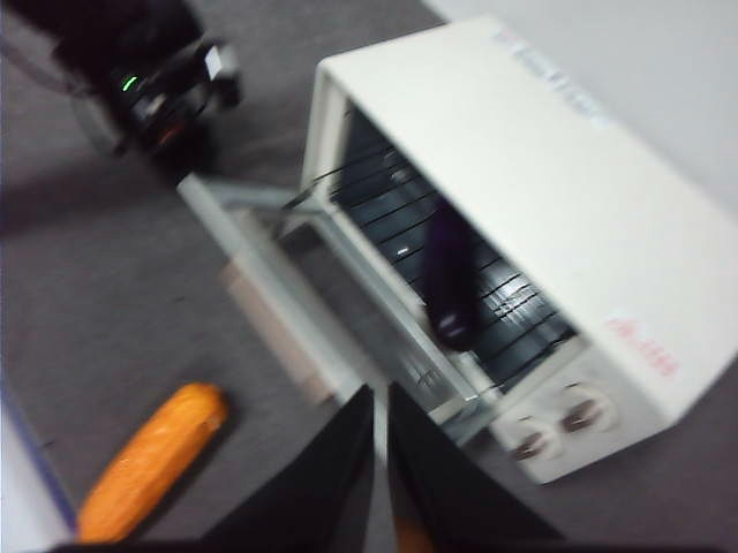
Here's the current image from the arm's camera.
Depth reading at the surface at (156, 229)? The estimated depth of the surface at (156, 229) from the camera is 53.1 centimetres.
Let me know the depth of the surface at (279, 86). The surface at (279, 86) sits 68.9 centimetres from the camera.
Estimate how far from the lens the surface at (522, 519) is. The depth of the surface at (522, 519) is 6.9 centimetres.
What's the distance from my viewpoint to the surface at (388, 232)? From where the picture was taken, the surface at (388, 232) is about 53.7 centimetres away.
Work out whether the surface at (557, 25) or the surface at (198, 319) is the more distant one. Of the pair the surface at (557, 25) and the surface at (198, 319), the one farther out is the surface at (557, 25).
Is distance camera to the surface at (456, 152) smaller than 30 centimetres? No.
